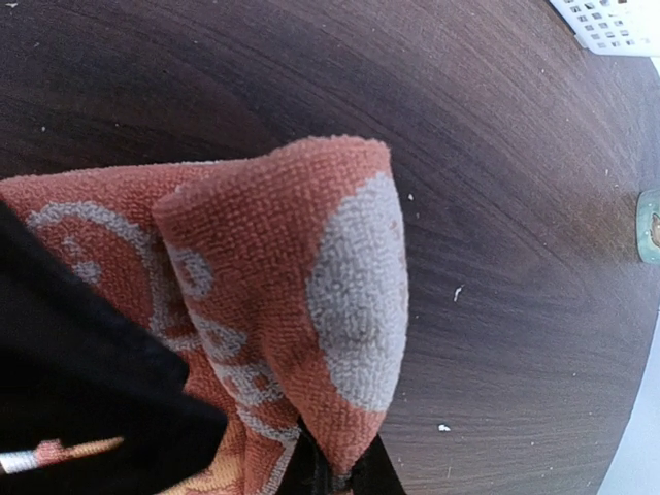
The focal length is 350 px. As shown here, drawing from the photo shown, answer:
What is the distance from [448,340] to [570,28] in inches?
10.85

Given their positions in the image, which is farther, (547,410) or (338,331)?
(547,410)

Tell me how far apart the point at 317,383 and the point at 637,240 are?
0.353 meters

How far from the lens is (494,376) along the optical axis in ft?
0.540

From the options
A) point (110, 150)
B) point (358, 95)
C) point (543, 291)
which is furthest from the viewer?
point (543, 291)

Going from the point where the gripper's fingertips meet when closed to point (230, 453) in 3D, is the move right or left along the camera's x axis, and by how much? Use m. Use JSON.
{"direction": "left", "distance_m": 0.036}

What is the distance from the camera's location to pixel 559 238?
0.186 metres

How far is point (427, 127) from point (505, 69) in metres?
0.079

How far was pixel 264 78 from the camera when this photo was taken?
0.371ft

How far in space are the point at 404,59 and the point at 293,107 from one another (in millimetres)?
59

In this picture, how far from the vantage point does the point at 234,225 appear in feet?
0.211

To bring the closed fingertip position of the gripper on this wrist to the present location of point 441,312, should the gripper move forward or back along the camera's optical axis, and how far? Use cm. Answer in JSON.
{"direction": "forward", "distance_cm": 5.5}

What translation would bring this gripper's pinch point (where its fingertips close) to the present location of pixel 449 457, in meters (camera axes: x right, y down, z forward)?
(0.058, 0.057, 0.062)

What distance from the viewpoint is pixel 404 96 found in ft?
0.450

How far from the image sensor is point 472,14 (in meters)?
0.156

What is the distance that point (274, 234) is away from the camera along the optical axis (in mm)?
64

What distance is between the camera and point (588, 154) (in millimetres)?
205

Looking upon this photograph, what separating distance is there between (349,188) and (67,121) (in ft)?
0.322

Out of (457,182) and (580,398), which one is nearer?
(457,182)

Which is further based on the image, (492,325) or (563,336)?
(563,336)

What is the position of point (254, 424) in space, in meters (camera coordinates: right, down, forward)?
(-0.024, 0.052, 0.091)

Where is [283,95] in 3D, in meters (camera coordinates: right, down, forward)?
(-0.019, -0.054, 0.116)

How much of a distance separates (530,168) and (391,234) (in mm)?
150

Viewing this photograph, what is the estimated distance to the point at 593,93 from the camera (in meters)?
0.216

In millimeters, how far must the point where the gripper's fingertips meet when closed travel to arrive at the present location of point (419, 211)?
90

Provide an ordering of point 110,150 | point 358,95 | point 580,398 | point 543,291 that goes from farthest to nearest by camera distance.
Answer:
1. point 580,398
2. point 543,291
3. point 358,95
4. point 110,150

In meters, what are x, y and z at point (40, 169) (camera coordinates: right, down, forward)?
(-0.095, -0.025, 0.083)
